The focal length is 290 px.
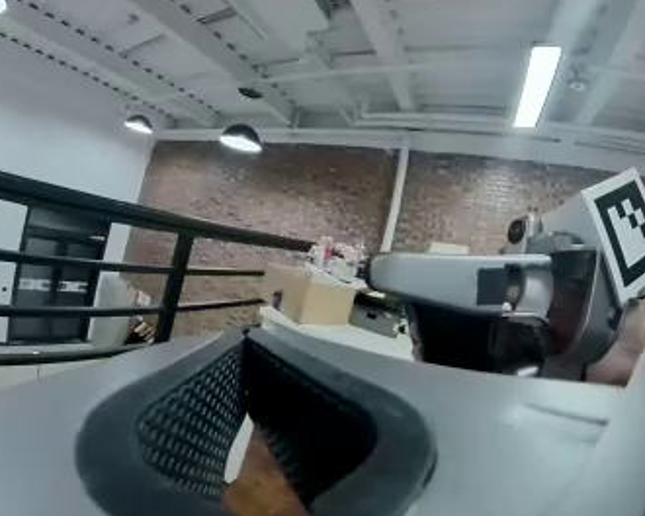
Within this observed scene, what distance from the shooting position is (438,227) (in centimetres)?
375.7

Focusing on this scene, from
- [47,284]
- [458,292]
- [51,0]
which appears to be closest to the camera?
[458,292]

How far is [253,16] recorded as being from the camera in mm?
1921

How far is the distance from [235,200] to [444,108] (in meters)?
3.587

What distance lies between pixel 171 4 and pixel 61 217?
16.899ft

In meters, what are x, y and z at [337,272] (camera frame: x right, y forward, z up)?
(0.091, 1.885, -0.091)

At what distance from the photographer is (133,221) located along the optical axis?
91.8 centimetres

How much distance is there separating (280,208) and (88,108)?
4.527 metres

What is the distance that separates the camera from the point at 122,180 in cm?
552.9

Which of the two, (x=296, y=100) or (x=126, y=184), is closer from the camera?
(x=296, y=100)

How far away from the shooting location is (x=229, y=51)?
9.379ft

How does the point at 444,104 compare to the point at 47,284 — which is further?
the point at 47,284

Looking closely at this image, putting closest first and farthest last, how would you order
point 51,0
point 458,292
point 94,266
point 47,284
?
1. point 458,292
2. point 94,266
3. point 51,0
4. point 47,284

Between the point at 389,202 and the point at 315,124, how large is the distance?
1778mm

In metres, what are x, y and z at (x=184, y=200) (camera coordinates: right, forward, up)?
(-2.766, 5.452, 1.116)

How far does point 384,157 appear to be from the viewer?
4.033m

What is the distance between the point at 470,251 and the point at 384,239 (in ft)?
3.436

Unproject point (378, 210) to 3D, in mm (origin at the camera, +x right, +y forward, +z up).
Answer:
(762, 4060, 628)

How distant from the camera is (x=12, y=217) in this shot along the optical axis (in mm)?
3559

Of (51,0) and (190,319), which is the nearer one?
(51,0)

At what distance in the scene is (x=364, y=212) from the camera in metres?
4.123

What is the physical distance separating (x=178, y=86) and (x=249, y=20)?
3106 mm

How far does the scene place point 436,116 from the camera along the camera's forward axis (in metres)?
3.174
